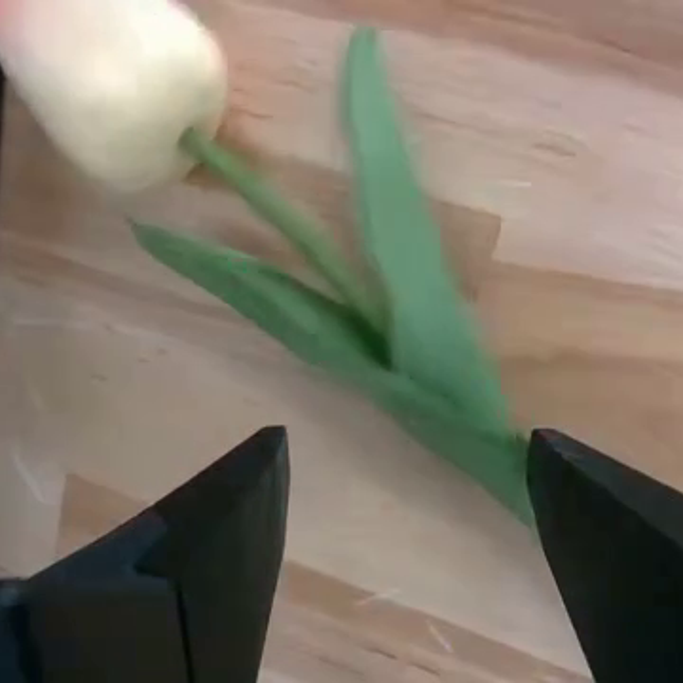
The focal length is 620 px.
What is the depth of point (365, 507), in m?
0.169
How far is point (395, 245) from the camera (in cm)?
14.1
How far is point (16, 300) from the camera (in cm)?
17.1
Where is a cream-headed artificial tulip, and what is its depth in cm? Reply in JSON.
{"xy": [107, 86], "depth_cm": 12.2}
